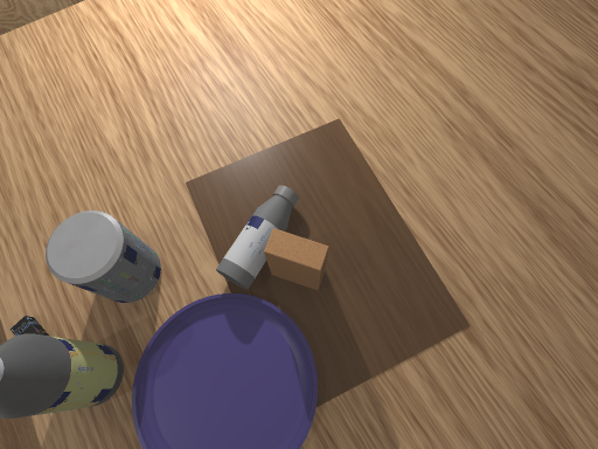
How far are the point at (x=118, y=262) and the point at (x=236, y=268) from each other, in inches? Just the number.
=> 4.6
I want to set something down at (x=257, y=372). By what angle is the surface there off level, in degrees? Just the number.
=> 0
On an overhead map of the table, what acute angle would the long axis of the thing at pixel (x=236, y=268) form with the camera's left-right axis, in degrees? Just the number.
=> 60
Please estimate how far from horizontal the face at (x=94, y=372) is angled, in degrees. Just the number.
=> 90
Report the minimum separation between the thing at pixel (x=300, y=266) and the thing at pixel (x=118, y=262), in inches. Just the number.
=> 5.3
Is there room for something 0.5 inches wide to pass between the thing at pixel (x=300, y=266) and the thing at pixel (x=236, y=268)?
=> No
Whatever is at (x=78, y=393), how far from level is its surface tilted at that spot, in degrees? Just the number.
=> 90
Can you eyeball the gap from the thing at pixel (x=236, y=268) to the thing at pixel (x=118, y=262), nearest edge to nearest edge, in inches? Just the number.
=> 2.8
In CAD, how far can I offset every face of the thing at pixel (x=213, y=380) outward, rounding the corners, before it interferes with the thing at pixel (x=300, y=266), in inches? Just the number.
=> 1.3
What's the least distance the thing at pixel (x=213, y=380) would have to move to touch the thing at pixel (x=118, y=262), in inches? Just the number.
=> 1.7
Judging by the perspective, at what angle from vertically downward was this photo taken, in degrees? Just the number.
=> 22
